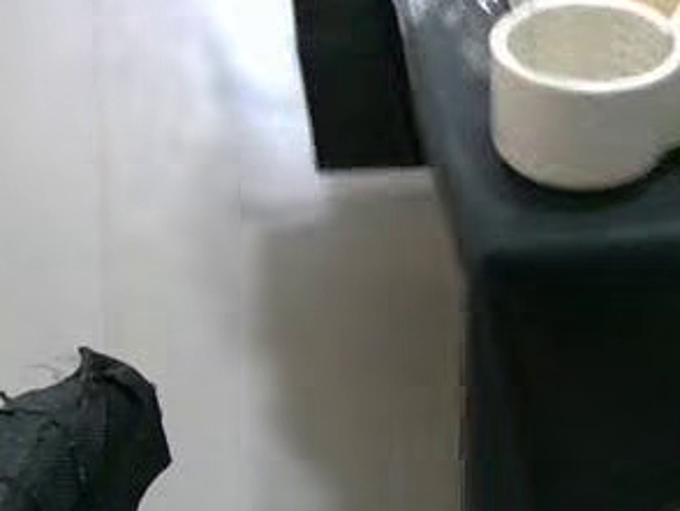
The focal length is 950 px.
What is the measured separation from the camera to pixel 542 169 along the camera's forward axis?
1.048ft

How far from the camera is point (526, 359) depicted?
326mm

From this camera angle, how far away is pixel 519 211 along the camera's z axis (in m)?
0.316

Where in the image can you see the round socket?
[586, 79]

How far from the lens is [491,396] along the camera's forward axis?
0.337 metres

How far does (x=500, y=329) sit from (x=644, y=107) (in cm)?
8.8

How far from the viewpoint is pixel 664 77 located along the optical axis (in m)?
0.298

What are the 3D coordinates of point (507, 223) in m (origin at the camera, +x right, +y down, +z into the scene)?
(0.057, -0.011, 0.313)

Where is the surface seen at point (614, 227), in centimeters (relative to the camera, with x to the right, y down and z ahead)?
(9.1, -0.9, 30.4)

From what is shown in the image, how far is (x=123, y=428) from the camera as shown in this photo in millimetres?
91

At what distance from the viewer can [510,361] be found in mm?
326

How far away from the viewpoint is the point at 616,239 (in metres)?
0.303
